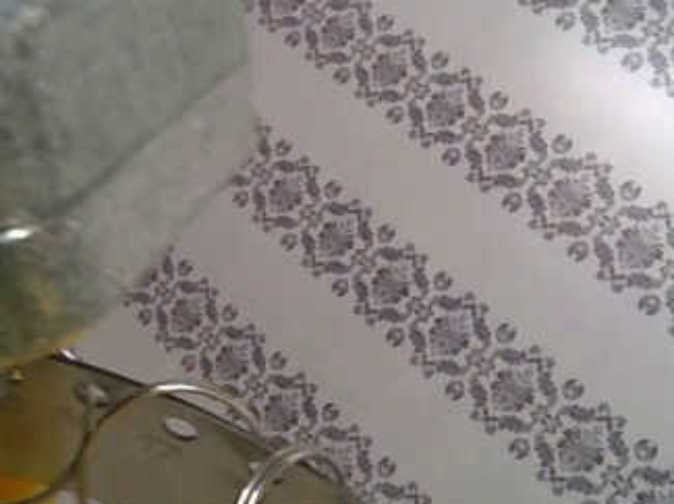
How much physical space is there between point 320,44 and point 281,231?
0.547 ft

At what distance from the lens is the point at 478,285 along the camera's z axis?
0.632 metres

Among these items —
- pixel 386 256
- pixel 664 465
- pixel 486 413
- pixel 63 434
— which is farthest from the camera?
pixel 386 256

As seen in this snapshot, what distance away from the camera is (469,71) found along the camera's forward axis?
2.178 ft

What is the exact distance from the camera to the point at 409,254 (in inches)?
25.67

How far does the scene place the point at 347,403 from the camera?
0.644 metres

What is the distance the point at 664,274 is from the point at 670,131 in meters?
0.104

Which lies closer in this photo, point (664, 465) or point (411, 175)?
point (664, 465)

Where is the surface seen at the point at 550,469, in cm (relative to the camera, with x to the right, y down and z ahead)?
(14.9, 15.3, 59.3)

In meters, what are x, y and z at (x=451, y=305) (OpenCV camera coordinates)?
(0.085, 0.041, 0.635)

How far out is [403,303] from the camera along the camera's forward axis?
2.118ft

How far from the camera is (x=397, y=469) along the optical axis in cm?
62.3

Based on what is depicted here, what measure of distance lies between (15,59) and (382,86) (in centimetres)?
64.6

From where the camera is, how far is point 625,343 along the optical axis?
0.595 metres

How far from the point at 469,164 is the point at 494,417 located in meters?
0.193

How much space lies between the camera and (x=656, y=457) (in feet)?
1.889

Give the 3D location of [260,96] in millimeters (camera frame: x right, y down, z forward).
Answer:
(-68, -137, 717)

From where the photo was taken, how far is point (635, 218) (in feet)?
1.995

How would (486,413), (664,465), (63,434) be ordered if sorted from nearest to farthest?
(63,434)
(664,465)
(486,413)

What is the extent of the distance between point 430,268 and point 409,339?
0.187ft

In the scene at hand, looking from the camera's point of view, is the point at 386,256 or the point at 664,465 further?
the point at 386,256

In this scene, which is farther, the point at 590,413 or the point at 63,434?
the point at 590,413

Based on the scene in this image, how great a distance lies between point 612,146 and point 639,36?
0.285ft
